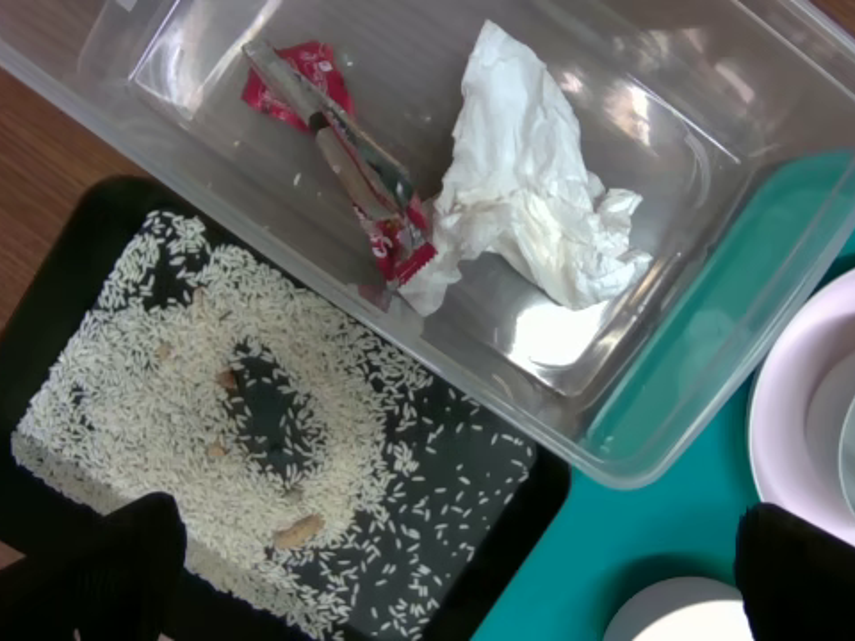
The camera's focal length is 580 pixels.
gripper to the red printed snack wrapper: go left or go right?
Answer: For the red printed snack wrapper, it's left.
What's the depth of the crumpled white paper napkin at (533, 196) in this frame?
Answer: The camera is 10.4 inches from the crumpled white paper napkin.
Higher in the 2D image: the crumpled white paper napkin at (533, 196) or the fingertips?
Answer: In the 2D image, the crumpled white paper napkin at (533, 196) appears higher than the fingertips.
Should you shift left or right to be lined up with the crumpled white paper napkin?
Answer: right
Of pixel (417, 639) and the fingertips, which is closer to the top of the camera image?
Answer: The fingertips are closer to the top edge than pixel (417, 639).
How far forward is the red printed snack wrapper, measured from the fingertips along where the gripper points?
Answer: Roughly 7.5 inches ahead of the tips.
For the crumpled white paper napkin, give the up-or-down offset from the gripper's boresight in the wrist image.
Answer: Just 0.3 inches up.
